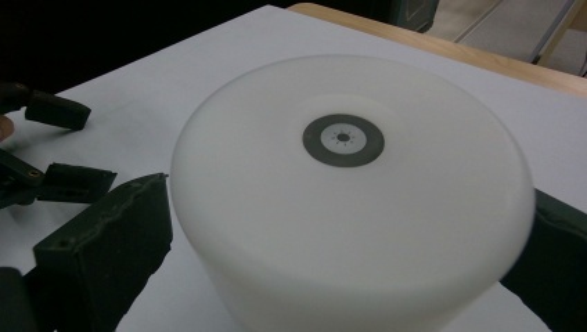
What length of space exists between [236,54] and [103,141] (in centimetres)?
18.0

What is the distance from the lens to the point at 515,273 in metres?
0.072

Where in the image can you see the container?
(346, 201)

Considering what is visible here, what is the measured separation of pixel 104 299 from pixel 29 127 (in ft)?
0.996

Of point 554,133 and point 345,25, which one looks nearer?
point 554,133

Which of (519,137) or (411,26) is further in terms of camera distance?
(411,26)

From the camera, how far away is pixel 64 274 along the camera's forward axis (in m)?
0.055

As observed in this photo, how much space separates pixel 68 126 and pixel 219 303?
215 mm

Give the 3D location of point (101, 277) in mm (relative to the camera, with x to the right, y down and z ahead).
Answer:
(-39, 23, 61)

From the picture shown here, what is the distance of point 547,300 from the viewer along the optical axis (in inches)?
2.58

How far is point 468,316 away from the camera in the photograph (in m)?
0.155

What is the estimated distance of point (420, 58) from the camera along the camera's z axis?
1.110 ft

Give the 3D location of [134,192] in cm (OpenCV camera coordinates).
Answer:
(-3.9, 0.6, 7.4)

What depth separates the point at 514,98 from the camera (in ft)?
0.925

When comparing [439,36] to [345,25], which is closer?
[345,25]

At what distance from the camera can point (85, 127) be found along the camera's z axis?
27.4cm

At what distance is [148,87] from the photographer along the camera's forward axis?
1.039 feet

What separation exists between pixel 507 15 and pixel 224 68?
8.137 feet
